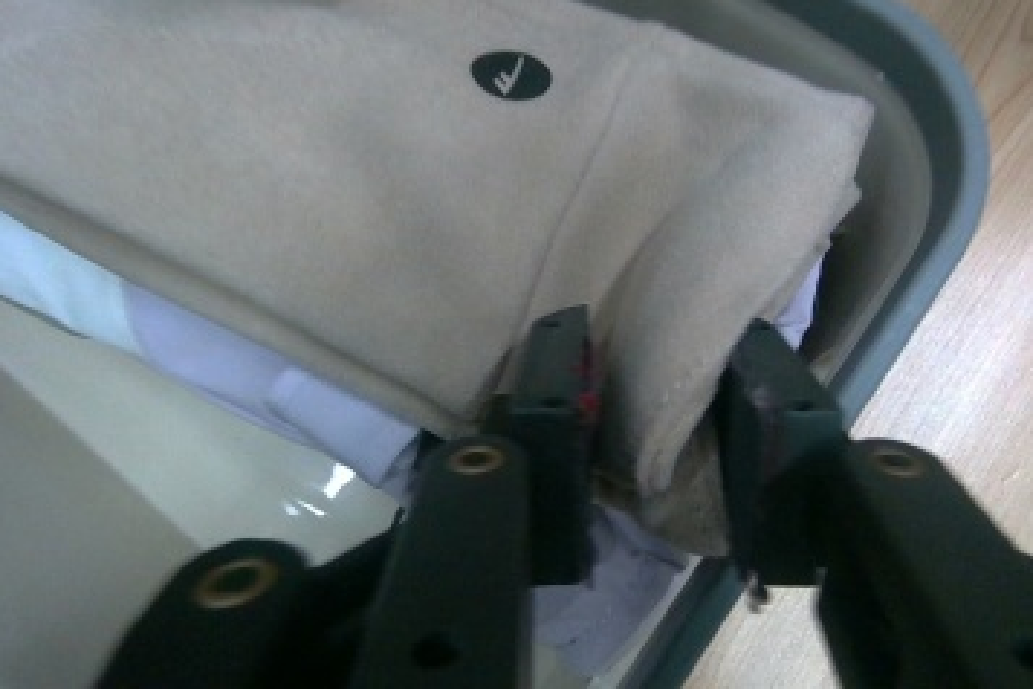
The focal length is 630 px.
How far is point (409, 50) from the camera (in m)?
0.116
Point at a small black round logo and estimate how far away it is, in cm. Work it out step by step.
Position in the image: (510, 73)
Endpoints: (473, 76), (551, 76)
Apparent size = 551 − 473 = 78 px
Physical size ≈ 1.5 cm
Depth = focal length × physical size / apparent size = 630 × 1.5 / 78 = 12.1 cm
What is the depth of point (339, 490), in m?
0.179
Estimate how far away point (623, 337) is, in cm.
9.6
